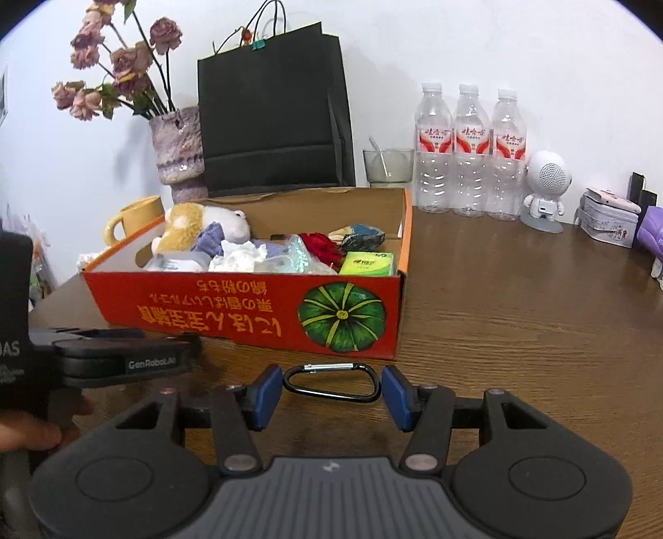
Prompt: As seen in the photo, which lies farther from the camera: the black carabiner seen at (331, 382) or point (447, 270)?
Response: Point (447, 270).

Prompt: Find which of the orange box seen at (248, 314) and point (185, 253) lies farther from the camera.
Response: Point (185, 253).

Prompt: the depth at point (467, 364)? Measure in metres. Round it.
Response: 0.21m.

Prompt: I want to know how far the worktop seen at (517, 331) is from the camera. Measure in metres. Round it.
Response: 0.23m.

Prompt: Distance of point (582, 329) from the lens? Measure in metres. Round it.
Response: 0.22m.

Prompt: Looking at this photo, what's the depth of point (218, 265)? Measure in metres. Round it.
Response: 0.29m.

